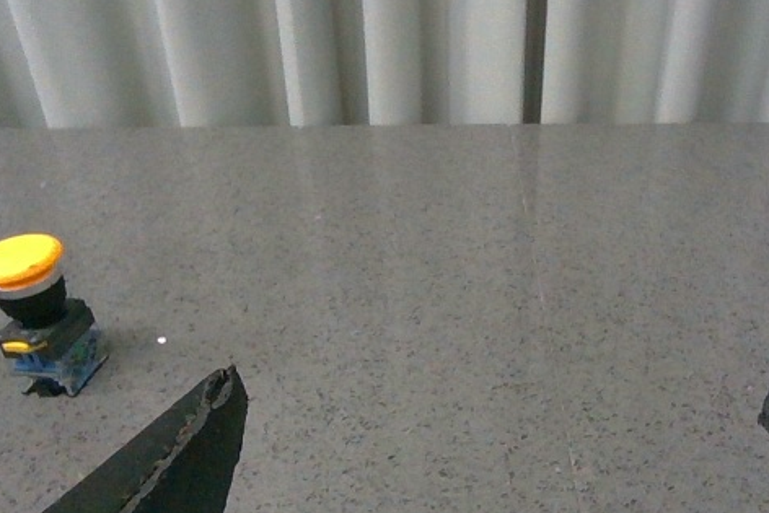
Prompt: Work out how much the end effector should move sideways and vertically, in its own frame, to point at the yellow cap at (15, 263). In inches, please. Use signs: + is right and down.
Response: (-7.8, 3.4)

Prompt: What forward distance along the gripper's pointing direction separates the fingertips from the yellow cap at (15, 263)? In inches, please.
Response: 6.8

